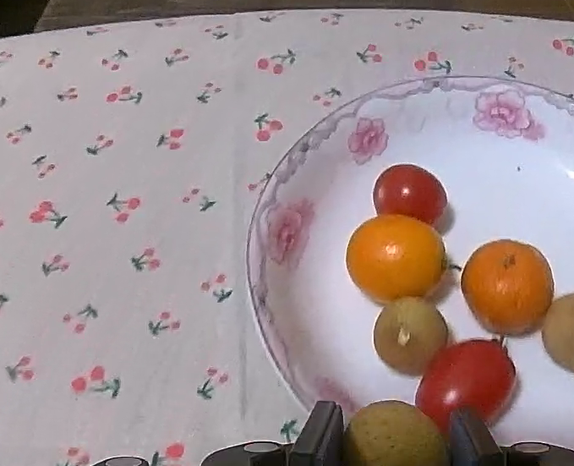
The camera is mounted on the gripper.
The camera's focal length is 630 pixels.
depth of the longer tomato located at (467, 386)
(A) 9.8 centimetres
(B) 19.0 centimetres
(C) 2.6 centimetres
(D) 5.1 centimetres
B

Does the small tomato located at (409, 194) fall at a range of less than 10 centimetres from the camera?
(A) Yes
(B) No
B

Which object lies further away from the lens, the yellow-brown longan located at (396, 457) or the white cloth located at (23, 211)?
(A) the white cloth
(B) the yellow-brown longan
A

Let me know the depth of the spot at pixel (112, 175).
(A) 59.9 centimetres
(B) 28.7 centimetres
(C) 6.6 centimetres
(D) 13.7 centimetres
B

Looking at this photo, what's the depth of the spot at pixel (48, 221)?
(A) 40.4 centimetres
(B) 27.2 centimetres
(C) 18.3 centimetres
B

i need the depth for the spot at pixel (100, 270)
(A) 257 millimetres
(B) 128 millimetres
A

